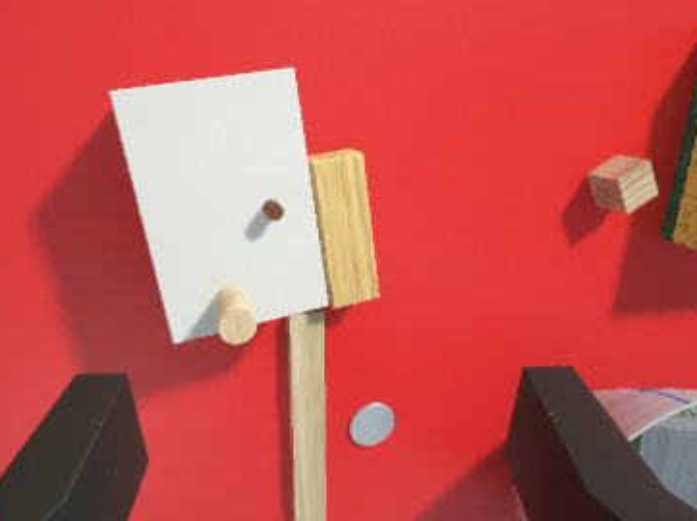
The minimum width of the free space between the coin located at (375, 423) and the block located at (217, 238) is 0.079 m.
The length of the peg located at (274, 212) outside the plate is 0.007 m.
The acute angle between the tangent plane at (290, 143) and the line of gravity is 90°.
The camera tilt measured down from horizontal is 64°.
